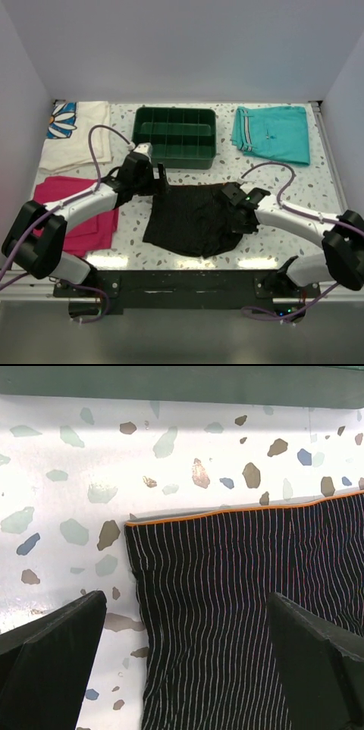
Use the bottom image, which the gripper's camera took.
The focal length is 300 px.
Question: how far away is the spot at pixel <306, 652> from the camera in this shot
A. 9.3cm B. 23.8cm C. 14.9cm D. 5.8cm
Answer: A

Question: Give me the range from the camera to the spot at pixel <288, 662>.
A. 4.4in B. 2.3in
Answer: A

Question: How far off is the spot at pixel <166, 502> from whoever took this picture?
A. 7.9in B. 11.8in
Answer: A

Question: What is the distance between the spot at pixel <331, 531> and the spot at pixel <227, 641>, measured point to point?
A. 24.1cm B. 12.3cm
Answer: B

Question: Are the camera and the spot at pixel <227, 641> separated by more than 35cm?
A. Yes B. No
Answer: B

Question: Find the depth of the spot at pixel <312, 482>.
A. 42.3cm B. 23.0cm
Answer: B

